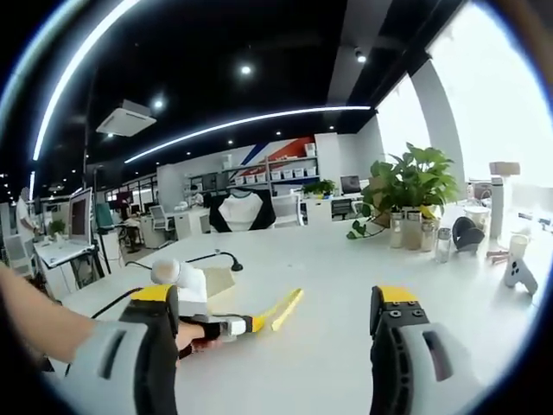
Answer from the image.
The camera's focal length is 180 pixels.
Estimate the true distance between pixel <248, 174> and pixel <360, 95>.
Roughly 3.63 meters in a straight line.

Estimate the true distance between pixel <219, 175> and pixel <222, 214>.
Roughly 3.14 meters in a straight line.

Estimate the true distance between pixel <342, 100> and pixel <216, 327>.
Roughly 4.10 meters in a straight line.

How far is pixel <219, 175> from where the picture was taken?
Roughly 4.14 meters.

